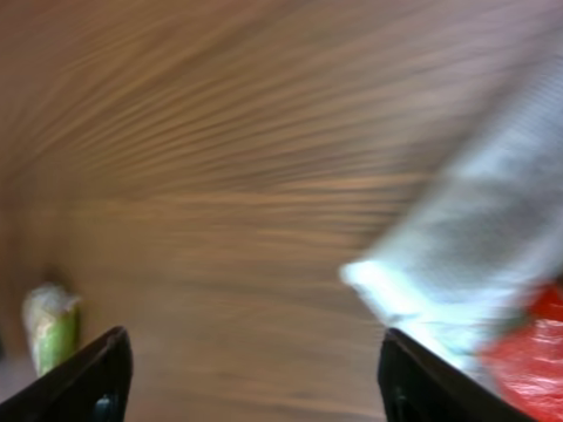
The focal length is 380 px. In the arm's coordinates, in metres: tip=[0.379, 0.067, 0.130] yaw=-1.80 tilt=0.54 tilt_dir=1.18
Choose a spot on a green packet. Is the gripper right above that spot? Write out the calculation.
Green packet: at (52, 304)
Going straight down, the gripper lands at: (386, 196)
Offset right in the image ~ -0.355 m
Offset up in the image ~ -0.189 m
Image right, in the arm's axes = (cos(yaw), sin(yaw)) = (cos(-1.80), sin(-1.80)) = (-0.227, -0.974)
Image up, in the arm's axes = (-sin(yaw), cos(yaw)) = (0.974, -0.227)
Move = offset right * image right + offset up * image up = -0.355 * (-0.227, -0.974) + (-0.189) * (0.974, -0.227) = (-0.104, 0.389) m
Target = tip + move = (0.379, 0.067) + (-0.104, 0.389) = (0.275, 0.456) m
Length of the move = sqrt((-0.104)**2 + 0.389**2) = 0.403 m
Lined up (within 0.02 m)? 0.403 >= 0.02, so no
